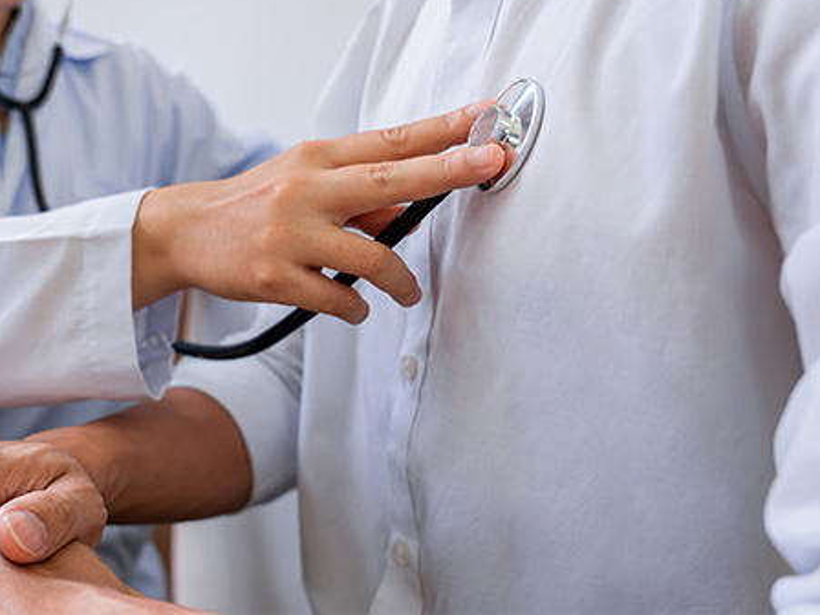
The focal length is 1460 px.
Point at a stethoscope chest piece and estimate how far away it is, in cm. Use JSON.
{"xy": [511, 127], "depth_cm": 54.8}
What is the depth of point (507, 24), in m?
0.578
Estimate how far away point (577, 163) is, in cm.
53.5
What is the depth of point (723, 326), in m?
0.522
